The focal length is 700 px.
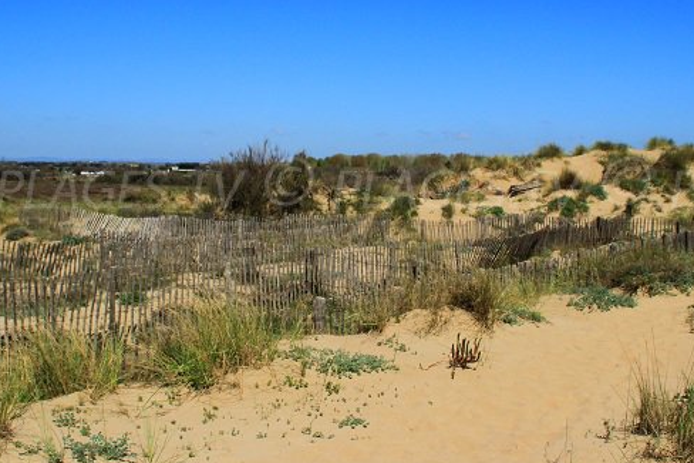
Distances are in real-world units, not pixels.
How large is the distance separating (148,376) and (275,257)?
3959 millimetres

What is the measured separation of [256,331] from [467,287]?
138 inches

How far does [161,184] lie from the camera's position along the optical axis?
4295 centimetres

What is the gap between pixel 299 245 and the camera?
556 inches

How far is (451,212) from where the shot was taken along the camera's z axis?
24.1 meters

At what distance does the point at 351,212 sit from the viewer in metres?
24.7

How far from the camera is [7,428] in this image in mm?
5131

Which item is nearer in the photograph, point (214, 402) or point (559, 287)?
point (214, 402)

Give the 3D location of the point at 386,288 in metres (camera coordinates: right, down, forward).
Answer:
(0.54, 0.79, 9.79)

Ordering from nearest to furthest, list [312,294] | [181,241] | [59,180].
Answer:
[312,294] < [181,241] < [59,180]

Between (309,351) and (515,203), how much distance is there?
19835mm

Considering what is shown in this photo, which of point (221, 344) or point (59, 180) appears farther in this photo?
point (59, 180)

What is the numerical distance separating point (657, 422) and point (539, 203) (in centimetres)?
2058

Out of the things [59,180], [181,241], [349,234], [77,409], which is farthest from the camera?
[59,180]

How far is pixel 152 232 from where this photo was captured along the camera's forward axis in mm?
16275

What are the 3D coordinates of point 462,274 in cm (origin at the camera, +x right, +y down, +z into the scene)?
(170, 62, 1033)

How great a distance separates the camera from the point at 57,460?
4.81 m

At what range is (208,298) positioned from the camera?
25.8 ft

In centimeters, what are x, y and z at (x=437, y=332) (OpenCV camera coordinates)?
(116, 130, 907)

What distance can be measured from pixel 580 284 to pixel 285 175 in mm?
13291

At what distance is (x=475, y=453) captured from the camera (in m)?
5.63

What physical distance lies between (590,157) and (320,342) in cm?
2501

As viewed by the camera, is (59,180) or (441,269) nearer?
(441,269)
